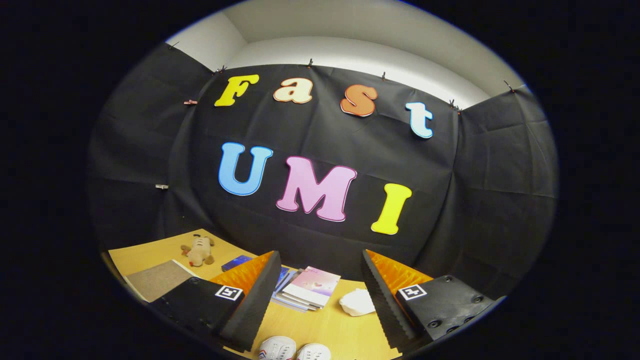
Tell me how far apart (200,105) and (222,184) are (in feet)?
2.820

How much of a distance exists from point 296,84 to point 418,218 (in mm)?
1157

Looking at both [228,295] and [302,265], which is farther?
[302,265]

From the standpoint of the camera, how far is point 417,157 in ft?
2.536

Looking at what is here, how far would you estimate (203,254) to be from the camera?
519 mm

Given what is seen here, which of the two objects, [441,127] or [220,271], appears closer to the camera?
[220,271]

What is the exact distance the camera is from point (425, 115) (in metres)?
0.778

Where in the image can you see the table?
(325,327)

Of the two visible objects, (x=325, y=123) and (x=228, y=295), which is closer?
(x=228, y=295)

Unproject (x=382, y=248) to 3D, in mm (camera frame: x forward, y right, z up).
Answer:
(770, 305, -372)

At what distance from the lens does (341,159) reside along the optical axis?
0.789m

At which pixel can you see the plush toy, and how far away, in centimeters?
(199, 251), 51.3 centimeters

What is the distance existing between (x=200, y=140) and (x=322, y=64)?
107.0 cm

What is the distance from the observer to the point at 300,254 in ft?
2.579

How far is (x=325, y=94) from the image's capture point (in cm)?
80.3

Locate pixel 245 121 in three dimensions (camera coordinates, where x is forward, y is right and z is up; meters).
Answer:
(0.843, -0.484, 0.453)

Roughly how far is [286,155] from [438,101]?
43.36 inches

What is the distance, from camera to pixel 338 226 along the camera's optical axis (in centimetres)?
77.7

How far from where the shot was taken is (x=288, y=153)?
2.659ft

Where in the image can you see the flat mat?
[159,279]
